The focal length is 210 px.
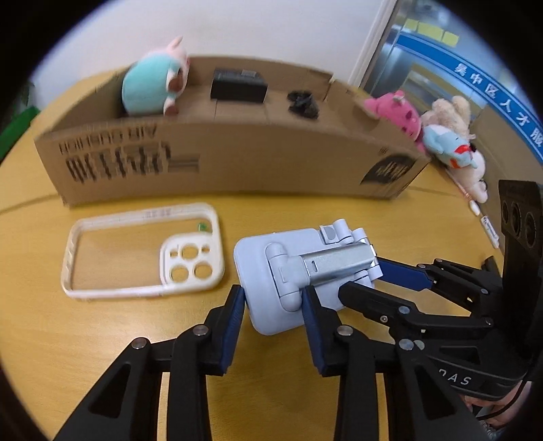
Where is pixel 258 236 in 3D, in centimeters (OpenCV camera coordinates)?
(-1.0, 0.1, 14.3)

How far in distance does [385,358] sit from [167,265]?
15.2cm

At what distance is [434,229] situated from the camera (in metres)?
0.264

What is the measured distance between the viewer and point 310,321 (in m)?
0.092

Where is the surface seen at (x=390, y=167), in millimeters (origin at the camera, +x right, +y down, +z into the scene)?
(131, -75, 199)

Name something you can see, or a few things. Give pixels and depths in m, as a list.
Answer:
- black box (239, 84): 0.288 m
- white phone case (143, 254): 0.145 m
- long open cardboard box (220, 159): 0.156 m
- teal-pink plush (152, 84): 0.192 m
- folded light-blue phone stand (289, 268): 0.126 m
- pink plush (395, 111): 0.382 m

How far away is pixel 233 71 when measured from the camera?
31.5 centimetres

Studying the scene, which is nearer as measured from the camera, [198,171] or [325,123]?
[198,171]

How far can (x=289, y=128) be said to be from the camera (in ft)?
0.465

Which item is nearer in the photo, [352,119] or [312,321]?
[312,321]

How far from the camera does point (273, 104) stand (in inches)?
13.41

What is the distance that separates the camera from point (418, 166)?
0.205m

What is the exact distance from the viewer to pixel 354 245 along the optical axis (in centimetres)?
15.2

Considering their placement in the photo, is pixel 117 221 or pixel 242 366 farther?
pixel 117 221

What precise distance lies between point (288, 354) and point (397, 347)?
0.089 m

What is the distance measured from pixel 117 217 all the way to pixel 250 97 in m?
0.299

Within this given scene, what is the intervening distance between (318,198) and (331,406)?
7.99 inches

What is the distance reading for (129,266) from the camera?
13.6 centimetres
